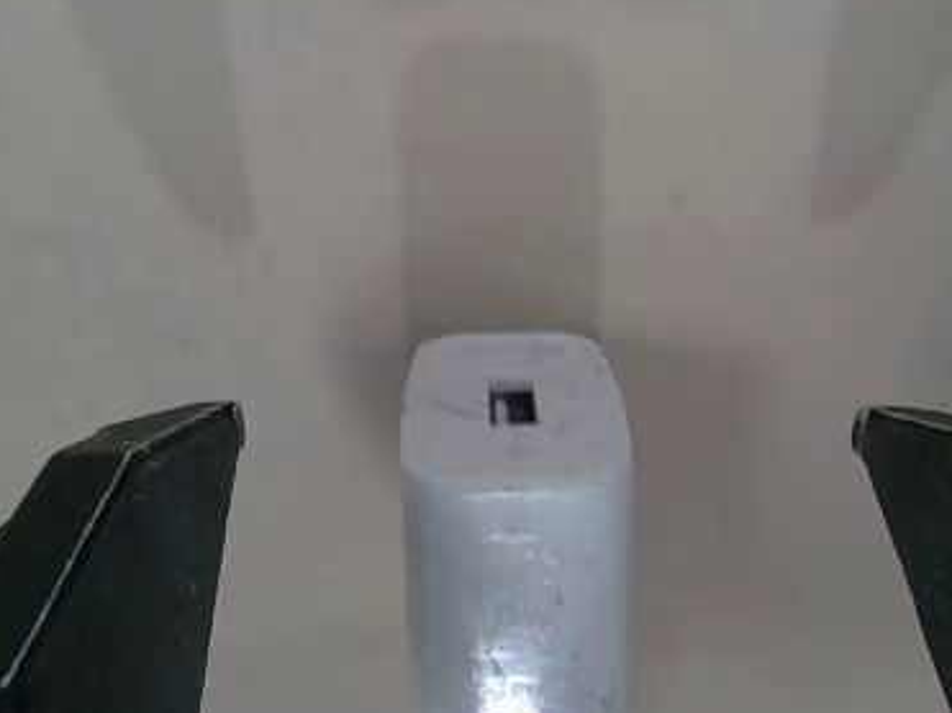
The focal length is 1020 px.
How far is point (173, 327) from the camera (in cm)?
13.2
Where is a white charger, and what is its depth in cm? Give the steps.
Location: (517, 583)
Opposite edges: (409, 595), (627, 595)
Size in pixels = 627 - 409 = 218 px
Real size ≈ 2.2 cm
Depth = focal length · real size / size in pixels = 1020 · 2.2 / 218 = 10.3 cm
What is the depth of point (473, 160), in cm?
12.5
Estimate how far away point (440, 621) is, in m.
0.103
